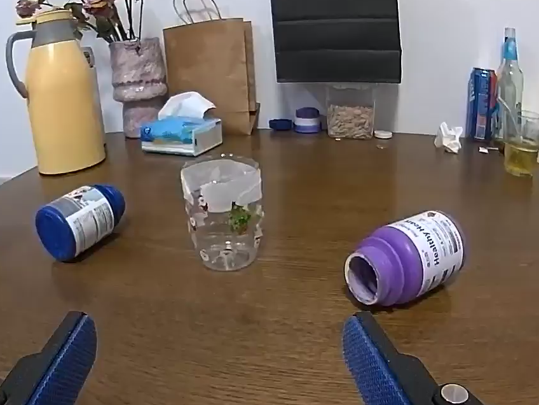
How far does the camera sit from the purple bottle? In centimetres, please.
=> 25.7 centimeters
Planning a pinch grasp: is the blue-lidded jar at column 86, row 215 narrower than the 3 centimeters finger gap? Return a boolean.
=> False
What depth does the camera see the brown paper bag at? In centimetres, please.
=> 82.9 centimeters
